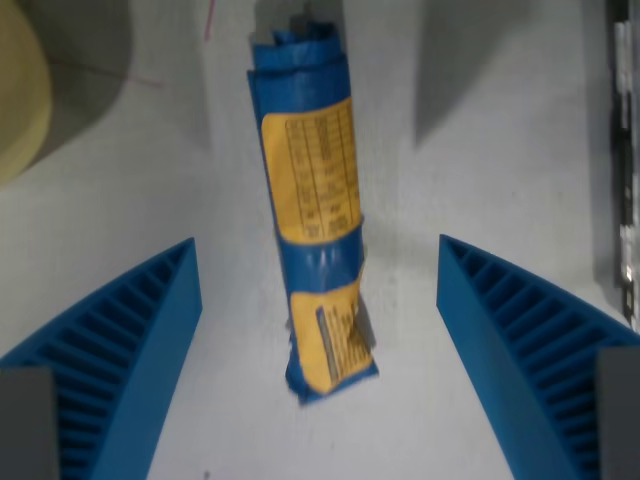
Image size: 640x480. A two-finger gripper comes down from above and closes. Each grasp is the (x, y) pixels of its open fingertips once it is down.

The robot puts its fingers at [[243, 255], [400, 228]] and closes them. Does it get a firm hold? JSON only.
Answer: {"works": true}

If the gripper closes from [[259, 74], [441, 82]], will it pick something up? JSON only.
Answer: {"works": false, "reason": "off_balance"}

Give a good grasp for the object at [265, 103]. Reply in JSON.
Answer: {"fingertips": [[252, 231], [387, 215]]}

